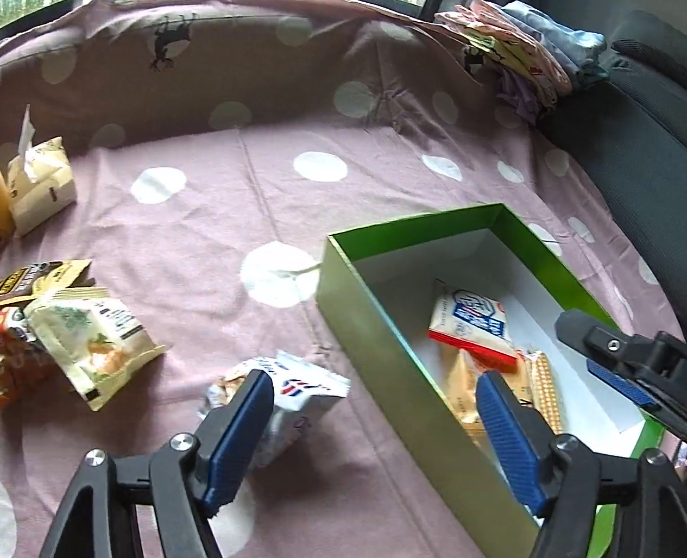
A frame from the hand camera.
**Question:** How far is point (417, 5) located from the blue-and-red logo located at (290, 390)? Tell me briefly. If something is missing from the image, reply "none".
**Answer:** Best guess: 155.8 centimeters.

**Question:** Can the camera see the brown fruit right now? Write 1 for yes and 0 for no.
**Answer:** 0

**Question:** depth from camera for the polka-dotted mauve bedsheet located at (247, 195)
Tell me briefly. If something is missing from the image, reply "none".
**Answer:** It's about 33.8 centimeters away.

